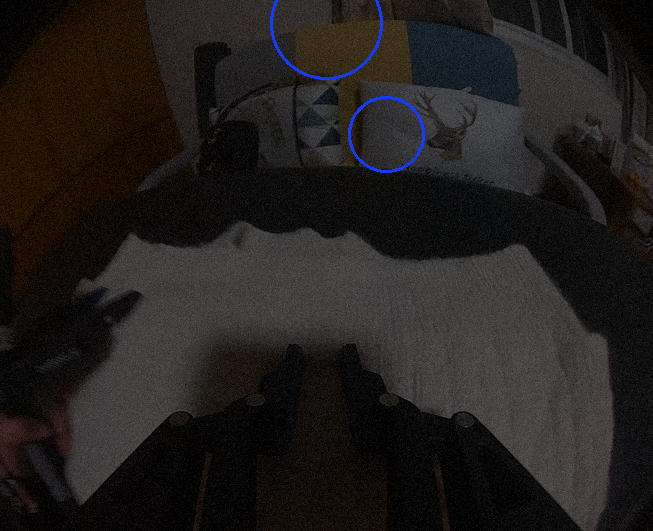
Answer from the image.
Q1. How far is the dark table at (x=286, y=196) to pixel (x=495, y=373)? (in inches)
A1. Roughly 11.1 inches.

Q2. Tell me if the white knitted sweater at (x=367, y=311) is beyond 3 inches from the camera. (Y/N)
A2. Y.

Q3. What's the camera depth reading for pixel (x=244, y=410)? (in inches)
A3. Roughly 2.8 inches.

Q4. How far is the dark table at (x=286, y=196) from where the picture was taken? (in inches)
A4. Roughly 11.7 inches.

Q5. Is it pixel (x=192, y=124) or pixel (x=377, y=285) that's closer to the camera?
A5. Pixel (x=377, y=285).

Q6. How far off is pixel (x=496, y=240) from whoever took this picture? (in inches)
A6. Roughly 7.9 inches.

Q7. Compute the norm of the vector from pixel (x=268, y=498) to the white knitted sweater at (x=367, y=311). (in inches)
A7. Roughly 4.3 inches.

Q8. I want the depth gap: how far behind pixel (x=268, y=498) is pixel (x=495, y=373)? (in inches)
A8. Roughly 1.0 inches.

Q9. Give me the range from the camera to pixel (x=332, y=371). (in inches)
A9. Roughly 4.5 inches.

